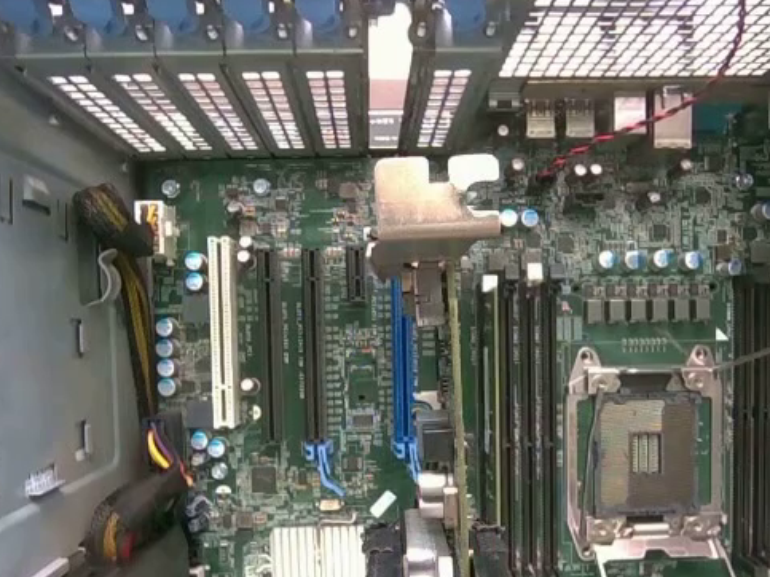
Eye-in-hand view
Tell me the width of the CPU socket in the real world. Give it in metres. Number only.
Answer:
0.076
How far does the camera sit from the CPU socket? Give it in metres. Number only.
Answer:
0.297
